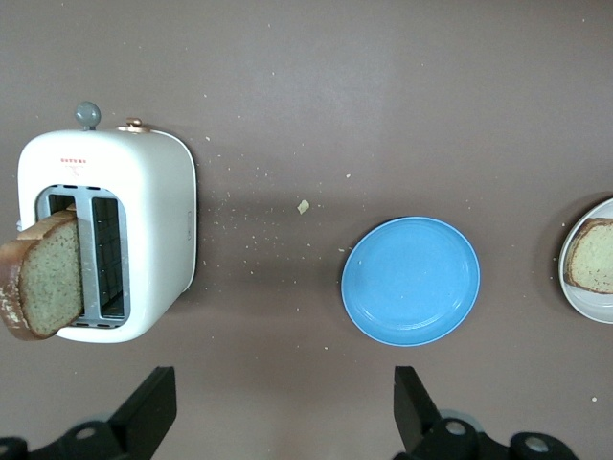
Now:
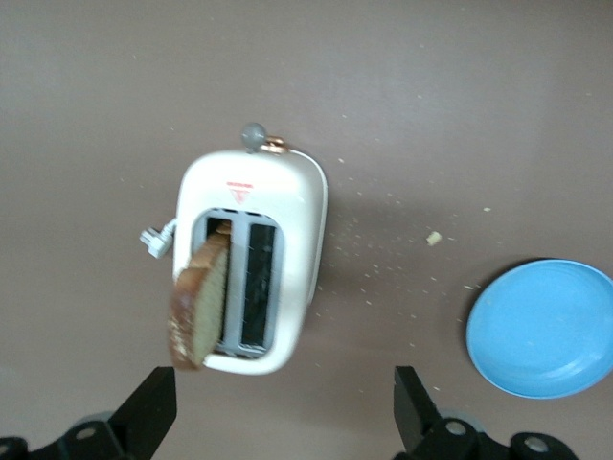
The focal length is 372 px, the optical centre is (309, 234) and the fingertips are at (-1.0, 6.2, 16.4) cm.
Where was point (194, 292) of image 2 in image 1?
[21, 261]
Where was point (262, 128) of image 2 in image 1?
[96, 108]
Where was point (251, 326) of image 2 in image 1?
[115, 297]
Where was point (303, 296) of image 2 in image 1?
[159, 265]
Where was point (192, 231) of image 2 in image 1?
[34, 209]
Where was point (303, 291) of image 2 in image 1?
[157, 260]
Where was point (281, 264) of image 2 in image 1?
[126, 234]
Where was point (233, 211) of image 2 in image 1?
[73, 186]
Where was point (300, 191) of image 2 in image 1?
[134, 163]
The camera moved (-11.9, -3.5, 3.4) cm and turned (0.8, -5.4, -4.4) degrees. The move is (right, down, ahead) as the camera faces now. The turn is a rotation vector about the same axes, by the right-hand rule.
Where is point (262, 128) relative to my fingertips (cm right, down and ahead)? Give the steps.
Match in image 1: (96, 108)
Lens distortion: small
Without the rotation = (96, 108) rotated by (-0.8, 5.4, 4.4) degrees = (150, 106)
Shift in x = 150 - 262 = -112 px
Pixels from centre = 150 - 309 = -159 px
Depth = (focal length * move right - pixels from centre * move ahead) / shift = (372 * (-11.9) - (-159) * 3.4) / (-112) = (-4426.8 - (-540.6)) / (-112) = -3886.2 / (-112) = 34.7 cm
Right of the camera = (x - centre x) * depth / focal length = (262 - 309) * 34.7 / 372 = -4.4 cm
Down from the camera = (y - centre y) * depth / focal length = (128 - 234) * 34.7 / 372 = -9.9 cm
From the fingertips = (right, down, depth) - fingertips = (-4.4, -9.9, 34.7) - (-1.0, 6.2, 16.4) = (-3.4, -16.1, 18.3) cm
Would closing now pinch that exact spot? no
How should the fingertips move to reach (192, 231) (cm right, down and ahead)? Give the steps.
Match in image 1: (34, 209)
Lens distortion: small
Without the rotation = (34, 209) rotated by (-0.8, 5.4, 4.4) degrees = (87, 197)
Shift in x = 87 - 192 = -105 px
Pixels from centre = 87 - 309 = -222 px
Depth = (focal length * move right - pixels from centre * move ahead) / shift = (372 * (-11.9) - (-222) * 3.4) / (-105) = (-4426.8 - (-754.8)) / (-105) = -3672 / (-105) = 35.0 cm
Right of the camera = (x - centre x) * depth / focal length = (192 - 309) * 35.0 / 372 = -11.0 cm
Down from the camera = (y - centre y) * depth / focal length = (231 - 234) * 35.0 / 372 = -0.3 cm
From the fingertips = (right, down, depth) - fingertips = (-11.0, -0.3, 35.0) - (-1.0, 6.2, 16.4) = (-10.0, -6.5, 18.6) cm
Would closing now pinch that exact spot? no
